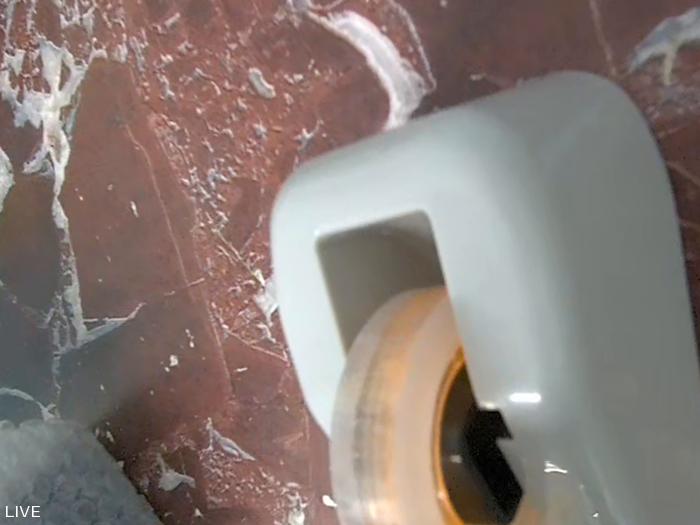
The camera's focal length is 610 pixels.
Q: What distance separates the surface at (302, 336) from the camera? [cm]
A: 10.6 cm
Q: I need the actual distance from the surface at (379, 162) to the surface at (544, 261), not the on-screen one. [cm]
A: 2.7 cm
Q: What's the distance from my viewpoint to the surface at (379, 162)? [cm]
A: 8.9 cm
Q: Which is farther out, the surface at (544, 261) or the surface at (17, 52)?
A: the surface at (17, 52)
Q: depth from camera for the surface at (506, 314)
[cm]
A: 7.9 cm
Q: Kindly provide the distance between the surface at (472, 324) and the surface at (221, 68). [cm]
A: 12.1 cm
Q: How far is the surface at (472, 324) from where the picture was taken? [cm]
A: 8.2 cm
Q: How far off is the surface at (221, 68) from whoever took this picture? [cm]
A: 17.6 cm
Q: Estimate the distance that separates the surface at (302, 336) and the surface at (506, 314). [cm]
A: 3.9 cm
